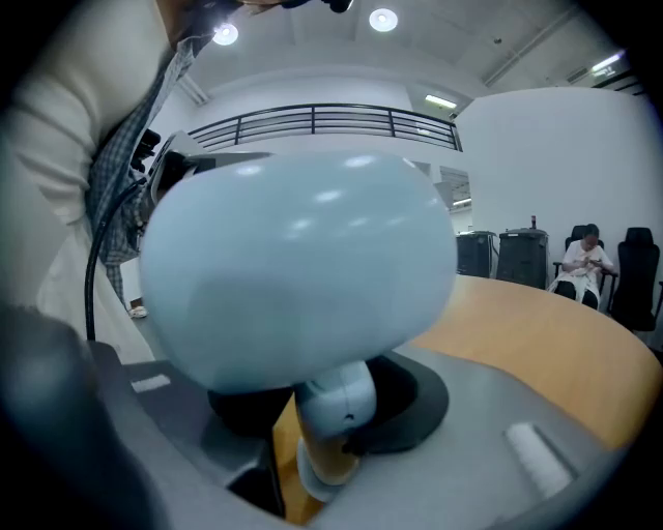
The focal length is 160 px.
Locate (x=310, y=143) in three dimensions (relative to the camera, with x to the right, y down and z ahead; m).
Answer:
(-0.344, -1.822, 2.091)

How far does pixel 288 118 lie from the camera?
6.847 ft

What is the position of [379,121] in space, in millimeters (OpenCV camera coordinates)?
(830, -2442, 2152)

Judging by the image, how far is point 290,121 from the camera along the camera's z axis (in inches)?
82.62

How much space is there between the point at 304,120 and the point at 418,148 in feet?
6.434

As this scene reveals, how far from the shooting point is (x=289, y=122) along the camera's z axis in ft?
6.899

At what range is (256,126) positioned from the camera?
2.085 m

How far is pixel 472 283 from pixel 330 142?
256.6 cm

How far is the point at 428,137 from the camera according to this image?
2.182 metres

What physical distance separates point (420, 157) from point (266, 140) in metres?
2.520

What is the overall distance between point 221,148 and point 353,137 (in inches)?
91.62

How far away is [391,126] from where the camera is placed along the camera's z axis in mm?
2150

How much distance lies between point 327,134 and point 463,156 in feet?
8.127

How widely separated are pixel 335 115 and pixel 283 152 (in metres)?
1.156

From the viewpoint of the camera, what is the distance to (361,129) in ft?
7.143

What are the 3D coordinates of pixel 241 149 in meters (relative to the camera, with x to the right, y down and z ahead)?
(-1.507, -1.849, 2.070)

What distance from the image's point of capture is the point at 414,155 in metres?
2.103

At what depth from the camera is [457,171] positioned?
2.149 metres
